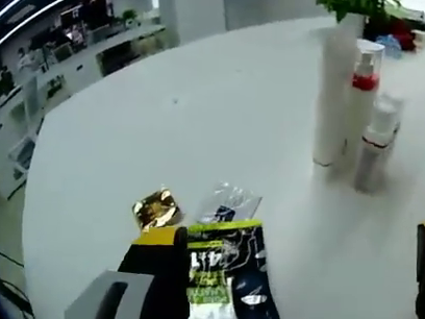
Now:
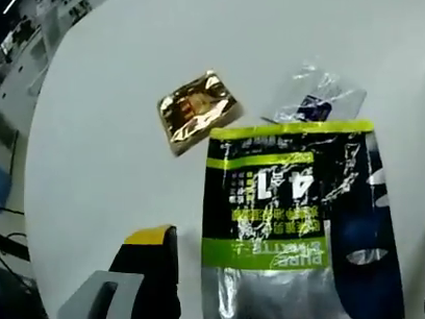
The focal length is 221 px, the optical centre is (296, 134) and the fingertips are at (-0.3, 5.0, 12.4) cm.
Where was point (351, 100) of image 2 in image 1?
[248, 206]
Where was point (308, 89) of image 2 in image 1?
[222, 200]
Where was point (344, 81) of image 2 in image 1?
[245, 193]
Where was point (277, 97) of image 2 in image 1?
[203, 207]
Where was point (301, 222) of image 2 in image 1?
[215, 279]
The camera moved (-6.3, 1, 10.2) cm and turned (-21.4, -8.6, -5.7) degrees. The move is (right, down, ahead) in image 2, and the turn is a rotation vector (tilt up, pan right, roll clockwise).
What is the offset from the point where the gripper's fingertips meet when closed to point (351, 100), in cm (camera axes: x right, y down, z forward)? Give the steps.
Match in image 1: (248, 206)
Lens distortion: small
Without the rotation = (248, 206) rotated by (21.4, 8.6, 5.7) degrees = (281, 117)
Parallax in x = 281 - 351 = -70 px
Pixels from centre = 281 - 296 = -15 px
Depth = (focal length × move right - pixels from centre × move ahead) / parallax = (221 × (-6.3) - (-15) × 10.2) / (-70) = (-1392.3 - (-153)) / (-70) = -1239.3 / (-70) = 17.7 cm
Right of the camera ≈ 4.6 cm
Down from the camera ≈ -2.8 cm
Offset = (right, down, depth) - fingertips = (4.6, -2.8, 17.7) - (-0.3, 5.0, 12.4) = (4.9, -7.8, 5.3) cm
Would the fingertips close on that exact spot? no
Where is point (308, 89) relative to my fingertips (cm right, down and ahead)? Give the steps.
Match in image 1: (222, 200)
Lens distortion: too large to triangulate
Estimated depth ≈ 17.5 cm
Right of the camera = (x - centre x) × depth / focal length = (308 - 296) × 17.5 / 221 = 1.0 cm
Down from the camera = (y - centre y) × depth / focal length = (89 - 134) × 17.5 / 221 = -3.6 cm
Offset = (right, down, depth) - fingertips = (1.0, -3.6, 17.5) - (-0.3, 5.0, 12.4) = (1.3, -8.6, 5.1) cm
Would the fingertips close on that exact spot? no
